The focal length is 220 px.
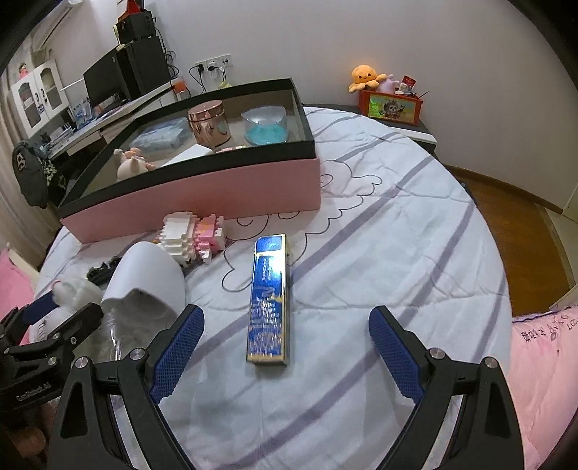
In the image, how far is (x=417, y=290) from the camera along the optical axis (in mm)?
120

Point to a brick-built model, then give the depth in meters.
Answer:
(193, 237), 0.147 meters

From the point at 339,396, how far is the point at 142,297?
121 mm

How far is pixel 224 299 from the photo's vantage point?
5.29 inches

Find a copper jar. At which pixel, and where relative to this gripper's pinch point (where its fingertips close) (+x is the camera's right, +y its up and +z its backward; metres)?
(209, 123), offset (-0.091, 0.185, -0.096)

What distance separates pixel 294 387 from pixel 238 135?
0.922 ft

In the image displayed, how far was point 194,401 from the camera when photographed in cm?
9.6

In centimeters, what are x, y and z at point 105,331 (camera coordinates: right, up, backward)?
(-12.8, -6.0, -11.2)

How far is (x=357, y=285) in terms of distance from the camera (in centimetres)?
12.9

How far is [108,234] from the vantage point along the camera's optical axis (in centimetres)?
17.8

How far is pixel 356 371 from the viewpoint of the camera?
9.9 centimetres

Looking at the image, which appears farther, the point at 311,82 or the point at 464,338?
the point at 311,82

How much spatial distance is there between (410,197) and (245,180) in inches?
5.41

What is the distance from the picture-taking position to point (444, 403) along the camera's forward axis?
0.04 meters

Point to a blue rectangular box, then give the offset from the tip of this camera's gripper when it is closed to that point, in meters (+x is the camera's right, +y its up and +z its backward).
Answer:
(269, 296), offset (-0.009, 0.011, 0.011)

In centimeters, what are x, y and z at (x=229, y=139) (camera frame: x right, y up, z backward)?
(-7.1, 14.0, -25.8)

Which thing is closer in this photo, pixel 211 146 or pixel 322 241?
pixel 322 241

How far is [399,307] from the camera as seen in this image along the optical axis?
116mm

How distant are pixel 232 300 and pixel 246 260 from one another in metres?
0.03

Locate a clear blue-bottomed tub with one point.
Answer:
(265,124)

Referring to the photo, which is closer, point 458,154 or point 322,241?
point 322,241

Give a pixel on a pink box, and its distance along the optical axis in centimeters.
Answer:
(201, 191), 15.1 centimeters

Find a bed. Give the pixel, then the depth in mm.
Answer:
[361, 223], 156 mm
